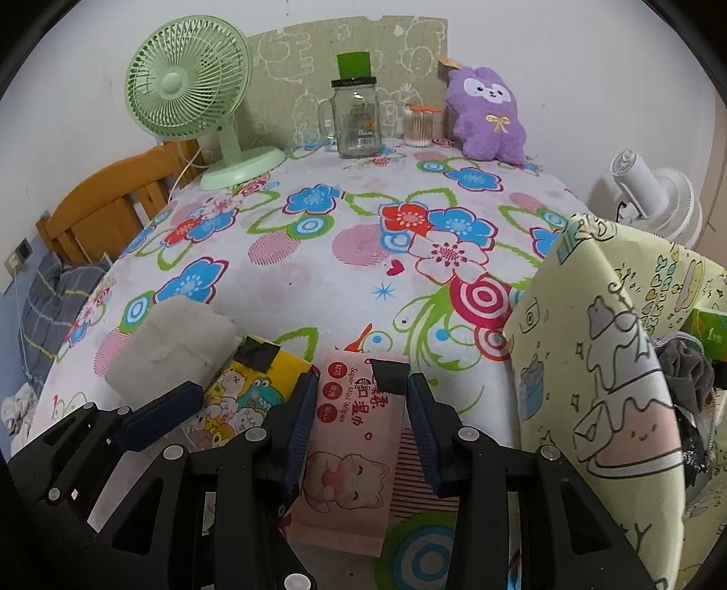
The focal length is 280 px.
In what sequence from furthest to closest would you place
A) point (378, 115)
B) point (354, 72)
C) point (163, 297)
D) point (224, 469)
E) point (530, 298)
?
point (378, 115), point (354, 72), point (163, 297), point (530, 298), point (224, 469)

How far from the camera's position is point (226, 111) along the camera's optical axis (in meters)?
0.305

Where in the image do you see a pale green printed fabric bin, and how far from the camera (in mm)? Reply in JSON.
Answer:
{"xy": [591, 363], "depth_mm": 70}

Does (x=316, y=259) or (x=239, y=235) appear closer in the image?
(x=316, y=259)

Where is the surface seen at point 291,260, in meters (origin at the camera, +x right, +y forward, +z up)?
(-0.063, 0.243, 0.046)

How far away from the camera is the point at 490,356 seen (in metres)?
0.162

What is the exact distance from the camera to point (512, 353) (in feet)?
0.470

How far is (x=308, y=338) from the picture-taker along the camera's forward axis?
18.4 centimetres

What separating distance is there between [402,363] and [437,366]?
43 mm

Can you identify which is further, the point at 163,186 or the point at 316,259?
the point at 163,186

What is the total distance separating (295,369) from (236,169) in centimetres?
42.2

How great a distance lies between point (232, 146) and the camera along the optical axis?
410 mm

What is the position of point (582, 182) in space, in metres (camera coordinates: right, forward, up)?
(0.591, 0.512, 0.345)

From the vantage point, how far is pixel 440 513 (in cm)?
10.6

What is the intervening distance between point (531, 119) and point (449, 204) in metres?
0.443

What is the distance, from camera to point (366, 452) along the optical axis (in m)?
0.104

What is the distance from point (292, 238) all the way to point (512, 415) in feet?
0.797

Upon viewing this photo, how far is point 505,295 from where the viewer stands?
193mm
